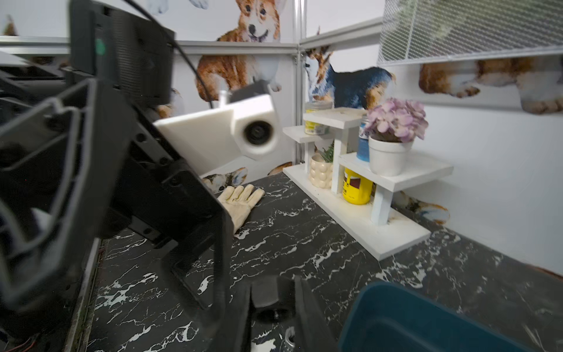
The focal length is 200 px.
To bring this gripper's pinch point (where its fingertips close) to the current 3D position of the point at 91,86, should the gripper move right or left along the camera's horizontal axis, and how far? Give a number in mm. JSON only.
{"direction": "left", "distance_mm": 78}

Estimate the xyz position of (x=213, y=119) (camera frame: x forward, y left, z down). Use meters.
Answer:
(0.153, 0.046, -0.042)

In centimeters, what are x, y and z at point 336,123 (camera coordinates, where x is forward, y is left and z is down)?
(44.7, -14.3, -11.6)

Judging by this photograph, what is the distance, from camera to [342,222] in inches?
19.06

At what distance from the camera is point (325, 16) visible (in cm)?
63.0

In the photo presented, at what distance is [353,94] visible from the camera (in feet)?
2.018

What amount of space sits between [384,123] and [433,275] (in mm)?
280

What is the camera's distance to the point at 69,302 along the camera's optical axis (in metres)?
0.343

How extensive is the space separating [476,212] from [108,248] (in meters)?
0.852

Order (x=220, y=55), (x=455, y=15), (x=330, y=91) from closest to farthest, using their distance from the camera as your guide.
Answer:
(x=455, y=15), (x=220, y=55), (x=330, y=91)

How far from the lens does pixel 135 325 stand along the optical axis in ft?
1.035

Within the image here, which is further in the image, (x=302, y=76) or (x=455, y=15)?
(x=302, y=76)

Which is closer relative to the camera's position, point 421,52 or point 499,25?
point 499,25

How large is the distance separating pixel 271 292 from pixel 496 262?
533 millimetres

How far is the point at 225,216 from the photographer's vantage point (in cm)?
17.9

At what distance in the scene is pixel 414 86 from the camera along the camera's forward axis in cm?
47.4

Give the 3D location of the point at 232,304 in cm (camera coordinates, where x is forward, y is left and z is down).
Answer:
(7.9, 1.7, 4.7)

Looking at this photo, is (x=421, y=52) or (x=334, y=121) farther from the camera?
(x=334, y=121)

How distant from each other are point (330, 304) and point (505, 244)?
1.309 feet

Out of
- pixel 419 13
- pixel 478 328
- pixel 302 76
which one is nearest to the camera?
pixel 478 328

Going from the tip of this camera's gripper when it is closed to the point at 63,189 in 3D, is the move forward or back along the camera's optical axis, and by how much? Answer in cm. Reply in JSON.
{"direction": "back", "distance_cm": 2.6}

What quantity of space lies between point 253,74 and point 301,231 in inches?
20.70

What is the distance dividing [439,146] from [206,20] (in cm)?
70.2

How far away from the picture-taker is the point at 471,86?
0.395 metres

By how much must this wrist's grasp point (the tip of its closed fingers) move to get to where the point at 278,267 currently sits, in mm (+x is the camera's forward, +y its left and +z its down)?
(302, -10, 117)

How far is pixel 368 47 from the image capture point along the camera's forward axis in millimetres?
542

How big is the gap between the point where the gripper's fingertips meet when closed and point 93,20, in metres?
0.206
